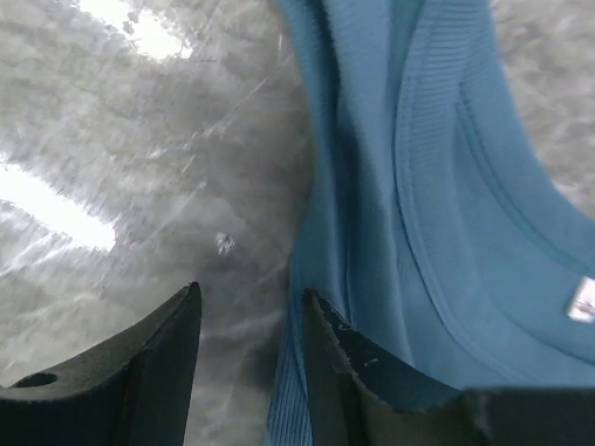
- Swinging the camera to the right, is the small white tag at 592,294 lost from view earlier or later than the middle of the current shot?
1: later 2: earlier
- 1
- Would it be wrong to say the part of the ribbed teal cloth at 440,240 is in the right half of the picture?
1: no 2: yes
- 1
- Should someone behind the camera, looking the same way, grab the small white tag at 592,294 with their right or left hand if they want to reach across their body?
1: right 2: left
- 2
